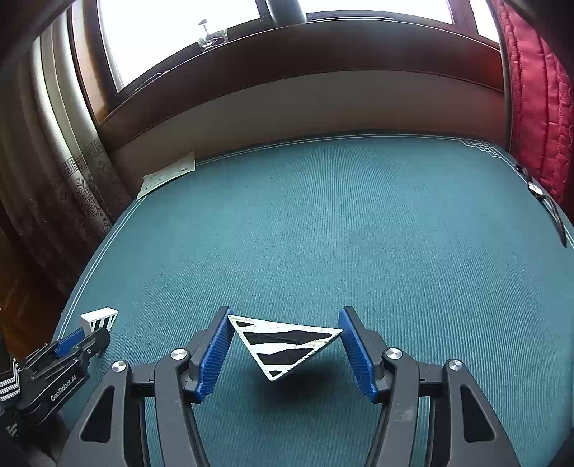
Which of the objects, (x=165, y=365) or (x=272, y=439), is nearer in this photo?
(x=165, y=365)

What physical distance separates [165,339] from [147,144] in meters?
0.527

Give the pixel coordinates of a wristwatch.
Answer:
[536,190]

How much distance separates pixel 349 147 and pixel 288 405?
334mm

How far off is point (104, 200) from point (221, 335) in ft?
2.293

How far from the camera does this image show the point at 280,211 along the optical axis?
232 mm

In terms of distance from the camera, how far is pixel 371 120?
351mm

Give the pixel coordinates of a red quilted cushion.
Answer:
(538, 101)

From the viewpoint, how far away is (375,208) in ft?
0.670

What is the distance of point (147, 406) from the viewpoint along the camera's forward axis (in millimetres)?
114

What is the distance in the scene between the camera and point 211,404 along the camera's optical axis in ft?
0.376

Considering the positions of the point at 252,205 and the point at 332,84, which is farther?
the point at 332,84

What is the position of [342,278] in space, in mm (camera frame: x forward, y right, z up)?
(161, 40, -19)

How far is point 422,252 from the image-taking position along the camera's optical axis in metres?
0.158

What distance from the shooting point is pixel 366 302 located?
0.470 feet

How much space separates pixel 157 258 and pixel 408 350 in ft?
0.866

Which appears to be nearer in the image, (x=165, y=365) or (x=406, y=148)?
(x=165, y=365)

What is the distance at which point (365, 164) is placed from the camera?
26.5cm

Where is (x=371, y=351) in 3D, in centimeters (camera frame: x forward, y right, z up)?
(7.4, 3.1, -3.7)
